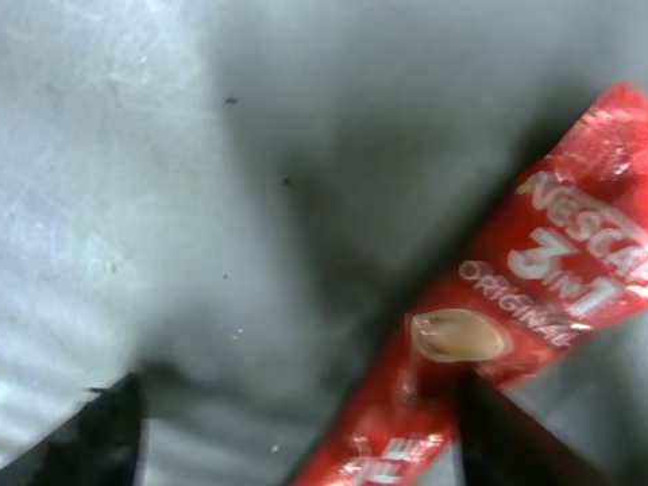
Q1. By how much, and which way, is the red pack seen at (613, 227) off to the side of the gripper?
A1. right by 4.9 centimetres

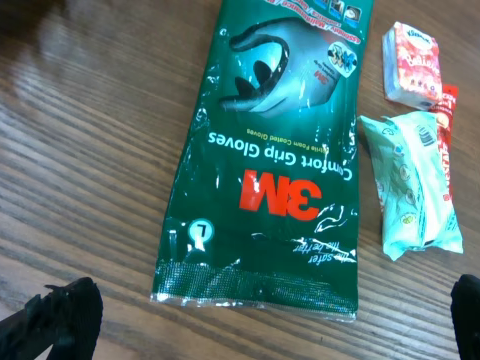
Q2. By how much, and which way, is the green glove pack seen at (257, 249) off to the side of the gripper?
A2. left by 1.7 centimetres

